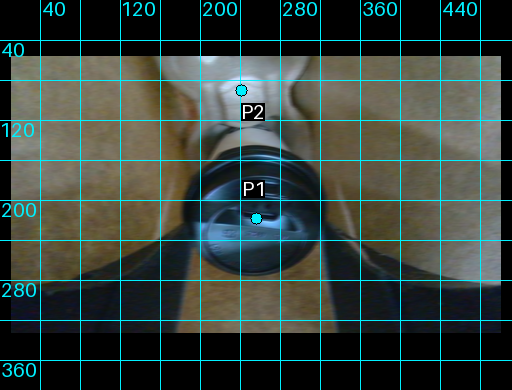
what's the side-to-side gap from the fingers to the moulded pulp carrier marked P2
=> 1.1 cm left.
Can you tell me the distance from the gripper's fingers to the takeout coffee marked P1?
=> Approx. 2.4 cm.
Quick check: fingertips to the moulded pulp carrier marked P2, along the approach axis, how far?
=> Approx. 10.7 cm.
